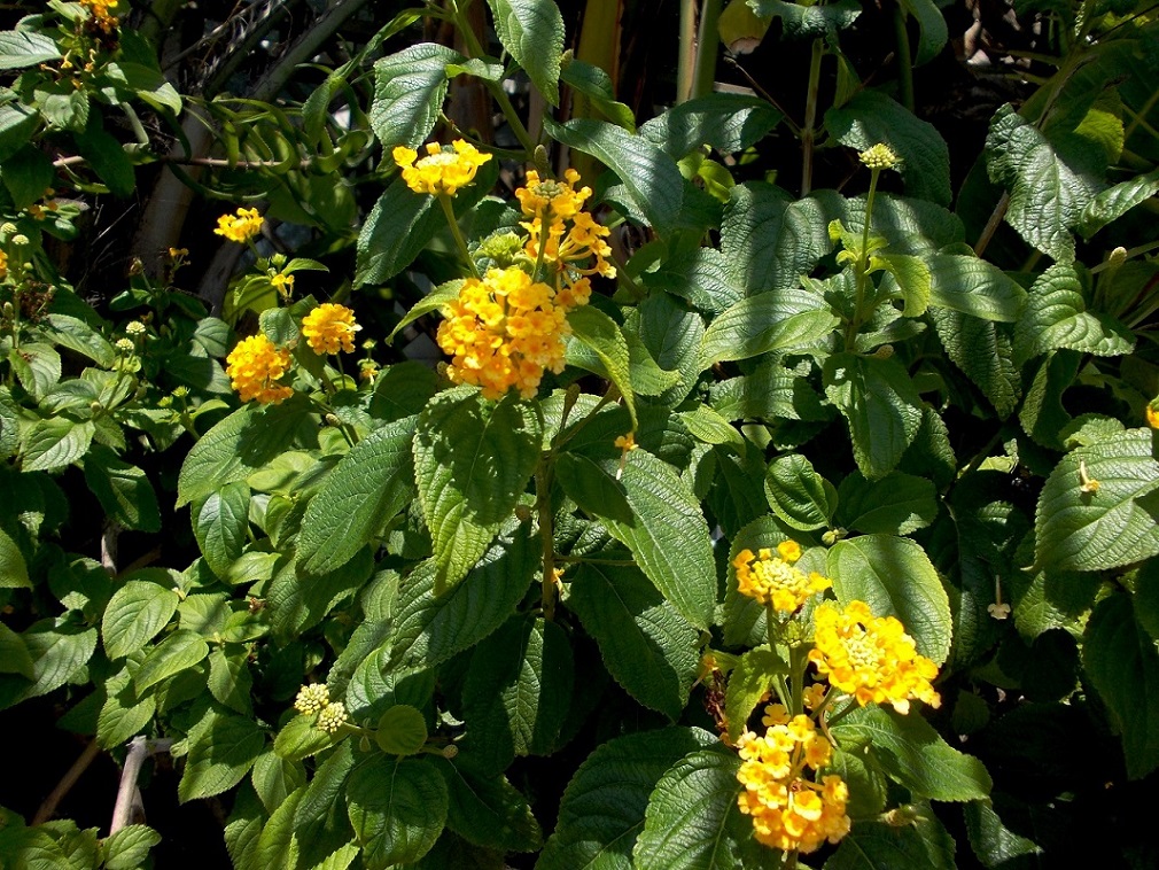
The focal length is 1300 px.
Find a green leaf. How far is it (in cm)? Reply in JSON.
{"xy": [471, 473], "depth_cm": 32.9}
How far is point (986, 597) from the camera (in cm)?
42.8
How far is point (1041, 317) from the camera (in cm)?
42.5
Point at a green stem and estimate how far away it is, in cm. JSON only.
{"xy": [810, 116], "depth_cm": 51.6}
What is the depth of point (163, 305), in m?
0.63
